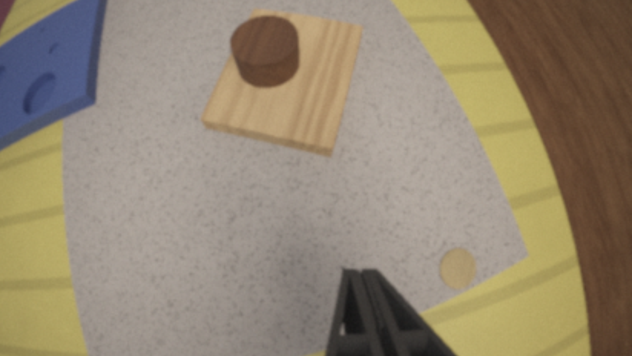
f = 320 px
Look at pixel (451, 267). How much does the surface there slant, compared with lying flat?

Roughly 0 degrees

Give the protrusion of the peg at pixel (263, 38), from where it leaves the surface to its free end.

Roughly 2.2 centimeters

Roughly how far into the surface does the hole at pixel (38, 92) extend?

Roughly 1.0 centimeters

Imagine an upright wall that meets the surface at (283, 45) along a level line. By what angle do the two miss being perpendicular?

Roughly 1 degree

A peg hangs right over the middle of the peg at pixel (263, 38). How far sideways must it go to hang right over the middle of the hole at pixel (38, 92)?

Roughly 18.7 centimeters

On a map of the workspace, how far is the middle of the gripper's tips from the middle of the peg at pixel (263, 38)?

Roughly 13.5 centimeters

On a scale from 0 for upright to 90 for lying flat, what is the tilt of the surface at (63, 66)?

Roughly 89 degrees

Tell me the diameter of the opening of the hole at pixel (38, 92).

Roughly 3.9 centimeters

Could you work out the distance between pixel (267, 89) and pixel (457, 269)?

Roughly 14.6 centimeters

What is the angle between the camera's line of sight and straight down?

Roughly 19 degrees

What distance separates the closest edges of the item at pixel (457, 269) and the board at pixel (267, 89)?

Roughly 8.3 centimeters

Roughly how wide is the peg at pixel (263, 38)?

Roughly 3.9 centimeters

